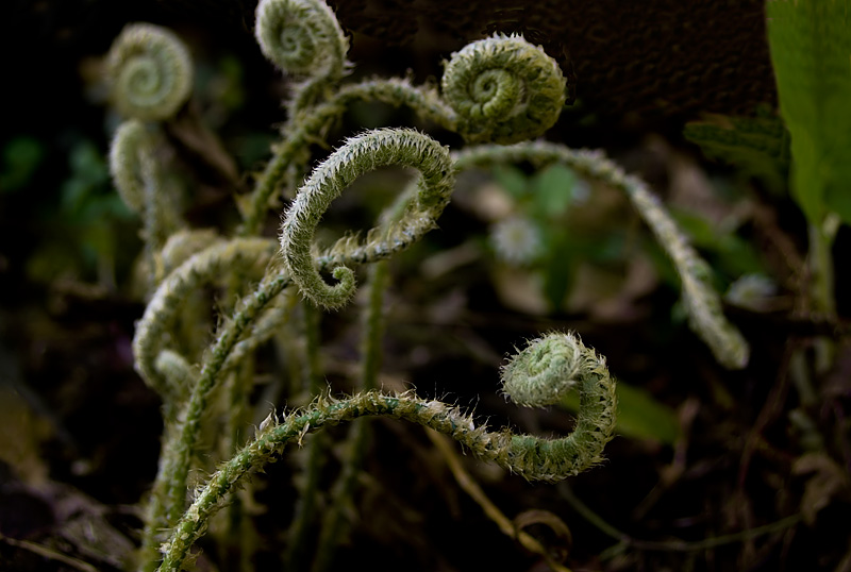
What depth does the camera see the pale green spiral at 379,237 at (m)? It's about 0.258m away.
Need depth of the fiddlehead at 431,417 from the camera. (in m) Somewhere near 0.245m.
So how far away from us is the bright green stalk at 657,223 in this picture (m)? Approximately 0.337m.
